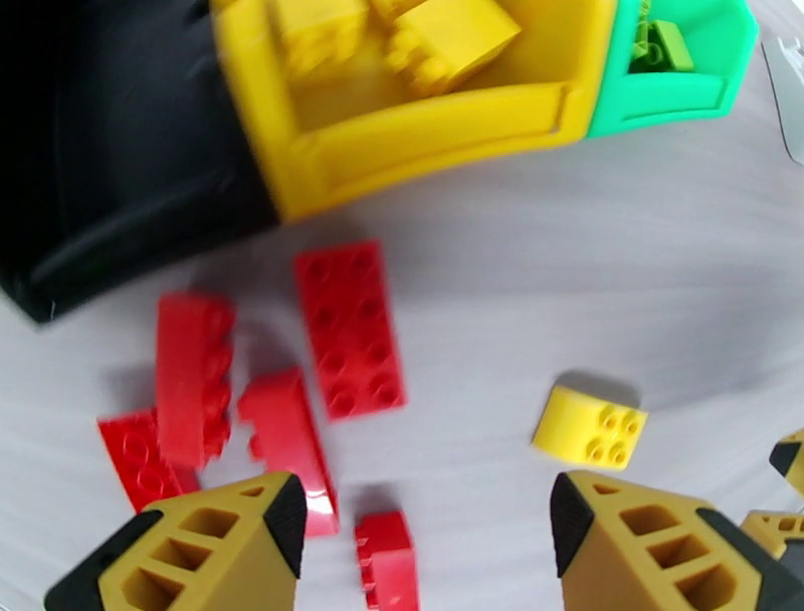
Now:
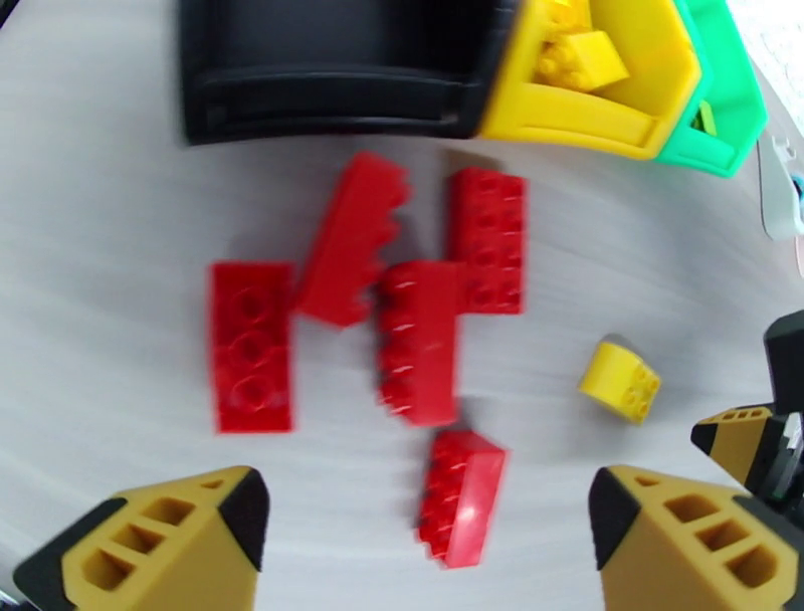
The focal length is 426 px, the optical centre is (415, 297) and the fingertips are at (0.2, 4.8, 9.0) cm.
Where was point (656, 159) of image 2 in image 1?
[587, 137]
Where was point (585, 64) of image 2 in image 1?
[436, 44]
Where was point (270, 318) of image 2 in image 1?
[153, 456]
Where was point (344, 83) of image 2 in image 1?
[109, 241]
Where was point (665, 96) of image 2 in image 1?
[574, 49]
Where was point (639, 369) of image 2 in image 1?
[605, 414]
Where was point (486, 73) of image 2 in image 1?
[234, 158]
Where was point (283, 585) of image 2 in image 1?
out of view
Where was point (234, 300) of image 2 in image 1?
[124, 446]
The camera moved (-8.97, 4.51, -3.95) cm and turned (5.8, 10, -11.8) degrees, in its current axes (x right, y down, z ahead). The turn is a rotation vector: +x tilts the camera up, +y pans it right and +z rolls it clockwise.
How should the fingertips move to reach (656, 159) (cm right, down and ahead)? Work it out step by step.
Same point in image 1: (587, 137)
Lens distortion: too large to triangulate
Depth by eye ≈ 21.1 cm
Right of the camera ≈ 14.4 cm
Down from the camera ≈ -8.2 cm
Offset = (right, down, depth) − fingertips = (14.4, -8.2, 21.1) − (0.2, 4.8, 9.0) = (14.2, -13.0, 12.1) cm
Would closing now pinch that exact spot? no
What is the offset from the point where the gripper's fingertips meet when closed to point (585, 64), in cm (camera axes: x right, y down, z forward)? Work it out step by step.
Same point in image 1: (436, 44)
Lens distortion: too large to triangulate
Depth by eye ≈ 18.7 cm
Right of the camera ≈ 9.1 cm
Down from the camera ≈ -12.5 cm
Offset = (right, down, depth) − fingertips = (9.1, -12.5, 18.7) − (0.2, 4.8, 9.0) = (8.9, -17.3, 9.7) cm
Would closing now pinch that exact spot? no
